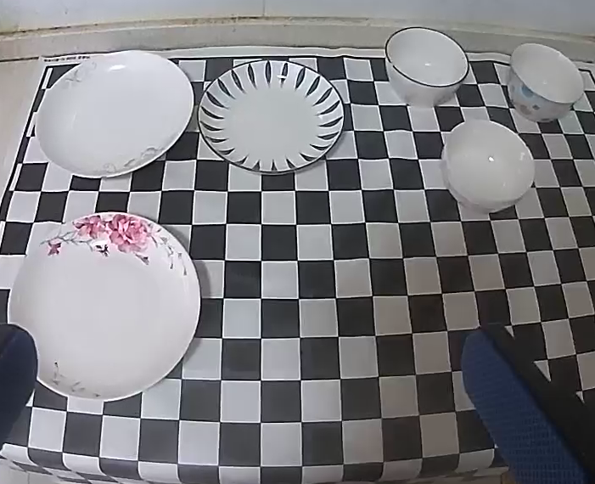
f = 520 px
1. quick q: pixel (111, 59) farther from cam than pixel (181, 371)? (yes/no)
Yes.
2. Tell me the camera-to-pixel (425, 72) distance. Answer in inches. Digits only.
27.0
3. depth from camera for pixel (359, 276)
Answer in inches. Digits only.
22.2
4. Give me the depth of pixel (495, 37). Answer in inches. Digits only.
27.9
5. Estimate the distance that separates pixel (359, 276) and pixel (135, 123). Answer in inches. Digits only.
13.6
